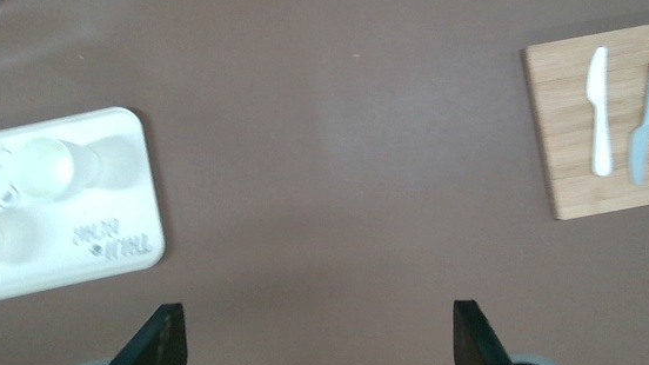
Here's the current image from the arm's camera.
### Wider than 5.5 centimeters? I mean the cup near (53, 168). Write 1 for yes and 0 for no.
1

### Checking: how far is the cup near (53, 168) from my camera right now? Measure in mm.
618 millimeters

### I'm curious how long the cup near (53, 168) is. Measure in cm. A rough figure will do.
11 centimeters

